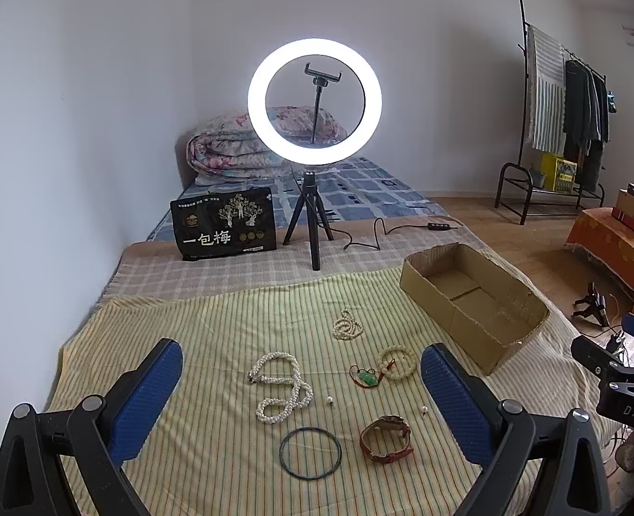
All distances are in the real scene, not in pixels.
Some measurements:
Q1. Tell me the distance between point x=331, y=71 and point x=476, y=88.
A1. 188.5 cm.

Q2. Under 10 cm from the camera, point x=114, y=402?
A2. Yes.

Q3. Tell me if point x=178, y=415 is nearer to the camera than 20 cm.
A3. No.

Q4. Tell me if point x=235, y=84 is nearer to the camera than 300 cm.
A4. Yes.

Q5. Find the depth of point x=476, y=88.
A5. 163.6 cm.

